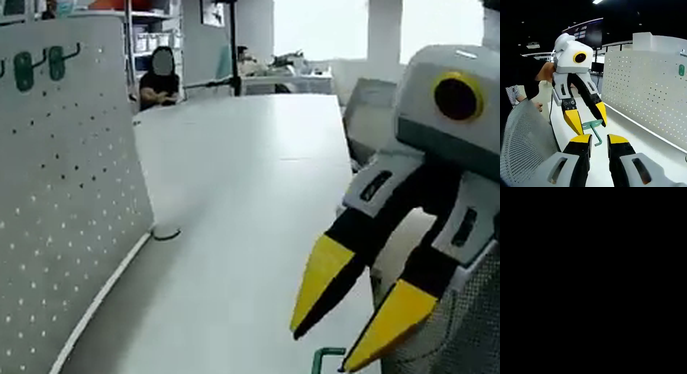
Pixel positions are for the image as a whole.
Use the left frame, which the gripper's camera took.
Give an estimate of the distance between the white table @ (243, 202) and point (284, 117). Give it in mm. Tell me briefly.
Roughly 743 mm in a straight line.
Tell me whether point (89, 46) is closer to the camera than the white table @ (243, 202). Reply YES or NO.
YES
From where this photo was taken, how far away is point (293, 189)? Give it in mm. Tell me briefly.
Close to 622 mm.
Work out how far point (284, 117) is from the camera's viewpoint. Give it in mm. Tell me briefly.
Roughly 1244 mm.
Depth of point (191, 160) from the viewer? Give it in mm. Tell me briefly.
About 853 mm from the camera.
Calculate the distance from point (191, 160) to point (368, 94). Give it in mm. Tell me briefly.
approx 865 mm
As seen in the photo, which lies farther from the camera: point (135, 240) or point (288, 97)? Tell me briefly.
Looks like point (288, 97).
